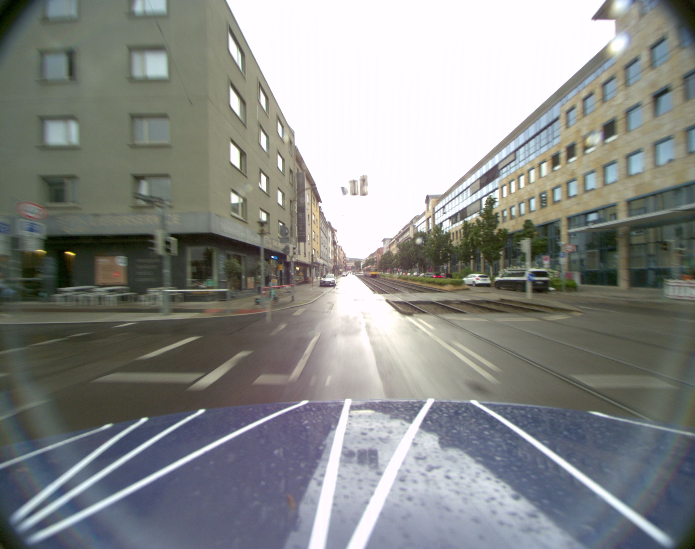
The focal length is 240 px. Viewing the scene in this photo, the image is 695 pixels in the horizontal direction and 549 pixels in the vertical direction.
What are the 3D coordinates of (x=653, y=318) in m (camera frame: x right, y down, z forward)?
(9.75, 1.31, 7.82)

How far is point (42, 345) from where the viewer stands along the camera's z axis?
5.77m

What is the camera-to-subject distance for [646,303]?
41.2 ft

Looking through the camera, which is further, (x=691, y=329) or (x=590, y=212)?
(x=590, y=212)

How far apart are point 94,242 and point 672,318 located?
23.8 m

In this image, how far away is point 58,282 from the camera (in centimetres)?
1261

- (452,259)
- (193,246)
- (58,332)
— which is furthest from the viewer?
(452,259)

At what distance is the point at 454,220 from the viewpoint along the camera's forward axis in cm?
4890

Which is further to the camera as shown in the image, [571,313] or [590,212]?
[590,212]

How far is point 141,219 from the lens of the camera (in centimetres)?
1166

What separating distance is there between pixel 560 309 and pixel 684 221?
14.4m

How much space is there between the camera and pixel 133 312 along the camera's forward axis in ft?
32.7

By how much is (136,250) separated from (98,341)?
838 centimetres

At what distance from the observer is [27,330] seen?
7283 mm

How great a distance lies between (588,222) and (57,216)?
36.4 metres

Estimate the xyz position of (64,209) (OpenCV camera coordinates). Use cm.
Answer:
(-1378, -326, 1181)

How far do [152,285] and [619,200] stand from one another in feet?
104

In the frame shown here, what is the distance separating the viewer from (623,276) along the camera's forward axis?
60.3ft

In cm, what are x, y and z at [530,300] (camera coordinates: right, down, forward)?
(882, 114, 1188)

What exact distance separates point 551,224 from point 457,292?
637 inches

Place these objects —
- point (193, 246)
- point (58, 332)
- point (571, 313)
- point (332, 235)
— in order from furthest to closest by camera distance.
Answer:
1. point (332, 235)
2. point (193, 246)
3. point (571, 313)
4. point (58, 332)

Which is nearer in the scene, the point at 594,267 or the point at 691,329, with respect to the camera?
the point at 691,329

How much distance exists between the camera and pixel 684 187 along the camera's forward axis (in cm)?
1520
